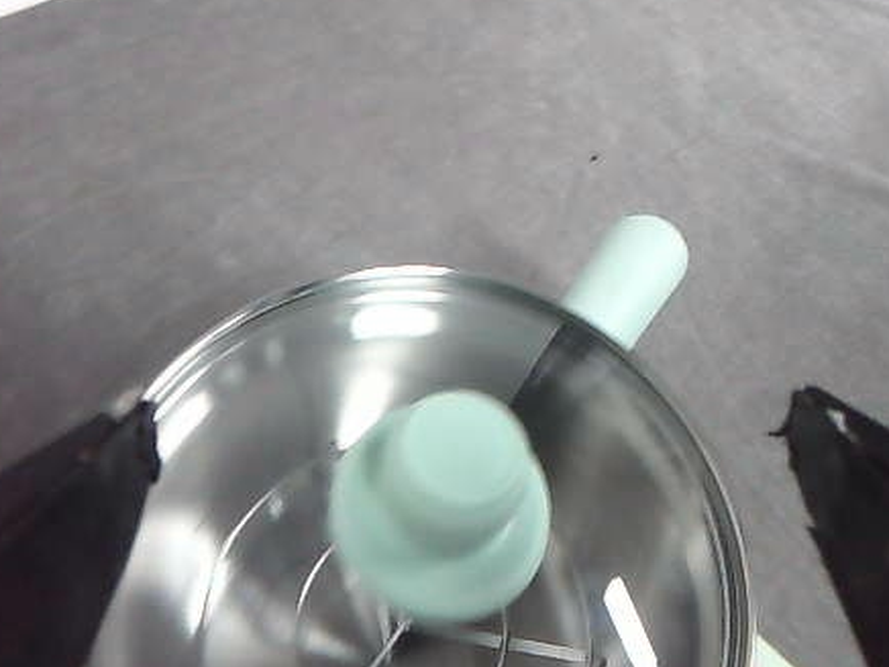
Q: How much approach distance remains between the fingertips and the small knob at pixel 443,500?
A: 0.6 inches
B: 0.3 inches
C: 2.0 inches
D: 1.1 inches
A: C
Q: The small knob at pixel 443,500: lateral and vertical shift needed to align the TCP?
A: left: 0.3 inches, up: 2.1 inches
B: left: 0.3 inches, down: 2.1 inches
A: B
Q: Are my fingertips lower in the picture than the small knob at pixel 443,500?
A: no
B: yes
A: A
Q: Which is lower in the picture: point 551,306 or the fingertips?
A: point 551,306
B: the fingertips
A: B
